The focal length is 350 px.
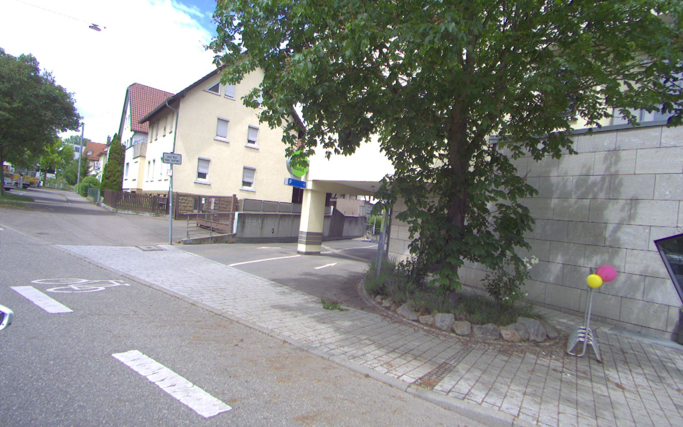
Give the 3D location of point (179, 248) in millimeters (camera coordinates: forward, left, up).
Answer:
(11058, 5140, -765)

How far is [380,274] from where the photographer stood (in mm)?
7574

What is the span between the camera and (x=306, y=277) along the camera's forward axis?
9.15 meters

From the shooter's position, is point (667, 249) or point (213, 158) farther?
point (213, 158)

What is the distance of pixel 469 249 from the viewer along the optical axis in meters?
5.98

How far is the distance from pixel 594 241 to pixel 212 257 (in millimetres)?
9781

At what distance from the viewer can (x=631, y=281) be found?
7451mm

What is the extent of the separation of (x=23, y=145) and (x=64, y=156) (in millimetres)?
64167

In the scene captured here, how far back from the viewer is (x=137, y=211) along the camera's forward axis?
74.1 feet

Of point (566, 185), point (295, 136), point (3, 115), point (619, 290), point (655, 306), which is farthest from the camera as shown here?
point (3, 115)

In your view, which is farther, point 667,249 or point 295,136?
point 667,249

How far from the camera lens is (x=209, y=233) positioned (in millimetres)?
16100

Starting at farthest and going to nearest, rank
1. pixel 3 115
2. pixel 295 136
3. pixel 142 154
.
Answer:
pixel 142 154 → pixel 3 115 → pixel 295 136

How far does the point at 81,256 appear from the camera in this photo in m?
8.05

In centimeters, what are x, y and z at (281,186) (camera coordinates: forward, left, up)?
(2803, 495, 278)

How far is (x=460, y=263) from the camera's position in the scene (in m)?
6.06

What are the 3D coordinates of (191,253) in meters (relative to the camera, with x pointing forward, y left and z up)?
(10.40, 4.49, -0.87)

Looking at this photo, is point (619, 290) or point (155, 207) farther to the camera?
point (155, 207)

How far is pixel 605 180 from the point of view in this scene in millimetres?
7897

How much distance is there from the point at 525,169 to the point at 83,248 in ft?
38.5

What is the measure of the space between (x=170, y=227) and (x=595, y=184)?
1707 centimetres

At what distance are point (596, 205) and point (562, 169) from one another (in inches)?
43.5

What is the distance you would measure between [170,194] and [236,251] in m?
13.8
